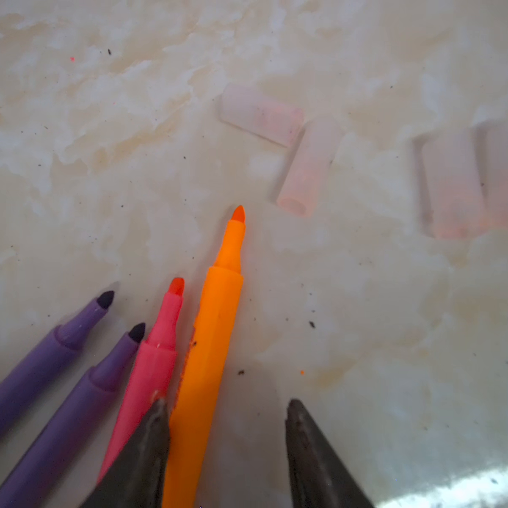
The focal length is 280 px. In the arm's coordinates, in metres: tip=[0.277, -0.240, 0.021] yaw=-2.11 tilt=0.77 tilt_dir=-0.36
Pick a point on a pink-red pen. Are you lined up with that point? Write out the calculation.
Pink-red pen: at (151, 373)
Going straight down, the gripper lands at: (229, 408)
Offset right in the image ≈ -0.027 m
Offset up in the image ≈ 0.013 m
Image right, in the arm's axes = (cos(yaw), sin(yaw)) = (cos(-2.11), sin(-2.11)) = (-0.513, -0.858)
Image up, in the arm's axes = (-sin(yaw), cos(yaw)) = (0.858, -0.513)
Move = offset right * image right + offset up * image up = -0.027 * (-0.513, -0.858) + 0.013 * (0.858, -0.513) = (0.025, 0.016) m
New position = tip + move = (0.277, -0.240) + (0.025, 0.016) = (0.302, -0.224) m
Distance to move = sqrt(0.025^2 + 0.016^2) = 0.030 m
Lined up (within 0.02 m)? 0.030 >= 0.02, so no
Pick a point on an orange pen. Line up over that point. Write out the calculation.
Orange pen: at (212, 343)
Going straight down, the gripper lands at: (229, 408)
Offset right in the image ≈ -0.004 m
Offset up in the image ≈ 0.022 m
Image right, in the arm's axes = (cos(yaw), sin(yaw)) = (cos(-2.11), sin(-2.11)) = (-0.513, -0.858)
Image up, in the arm's axes = (-sin(yaw), cos(yaw)) = (0.858, -0.513)
Move = offset right * image right + offset up * image up = -0.004 * (-0.513, -0.858) + 0.022 * (0.858, -0.513) = (0.021, -0.008) m
New position = tip + move = (0.277, -0.240) + (0.021, -0.008) = (0.298, -0.248) m
Distance to move = sqrt(0.021^2 + (-0.008)^2) = 0.022 m
Lined up already (within 0.02 m)? 0.022 >= 0.02, so no
